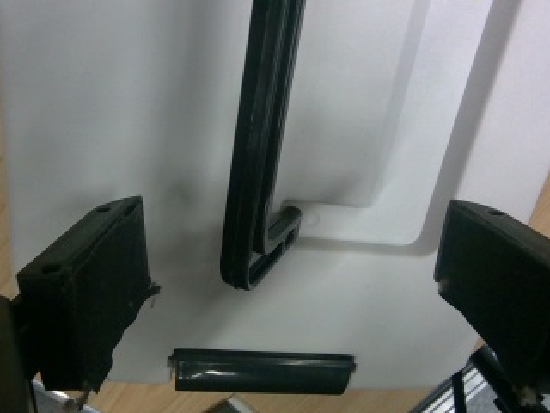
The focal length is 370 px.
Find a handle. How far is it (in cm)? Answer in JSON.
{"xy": [260, 155], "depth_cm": 7.6}
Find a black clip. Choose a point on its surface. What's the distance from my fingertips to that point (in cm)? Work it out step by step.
Where the fingertips would meet: at (289, 231), depth ≈ 11.4 cm
Black clip: at (263, 372), depth ≈ 14.3 cm
Forward = object depth - fingertip depth = 14.3 - 11.4 = 2.9 cm
Right of the fingertips ≈ -0.7 cm
Down from the fingertips ≈ 5.6 cm
Total distance = √(forward² + right² + down²) = √(2.9² + (-0.7)² + 5.6²) = 6.3 cm
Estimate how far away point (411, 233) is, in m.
0.14
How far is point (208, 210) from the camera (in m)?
0.12
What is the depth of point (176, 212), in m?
0.12
